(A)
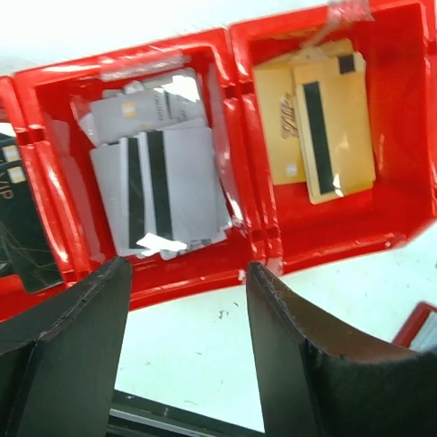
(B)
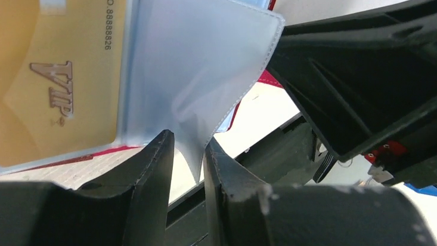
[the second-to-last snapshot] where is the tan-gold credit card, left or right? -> right
